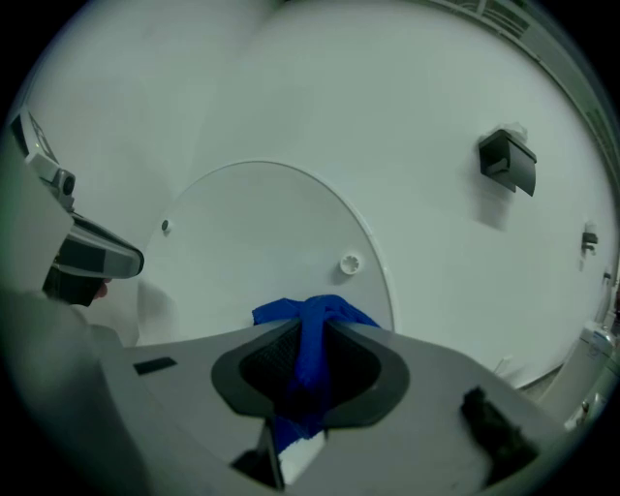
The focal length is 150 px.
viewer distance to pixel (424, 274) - 32.3 cm
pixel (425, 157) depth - 28.8 cm
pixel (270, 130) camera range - 38.4 cm
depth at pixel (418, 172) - 30.0 cm
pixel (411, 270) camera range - 33.3 cm
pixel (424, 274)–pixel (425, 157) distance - 30.6 cm
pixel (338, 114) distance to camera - 32.9 cm
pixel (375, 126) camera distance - 31.0 cm
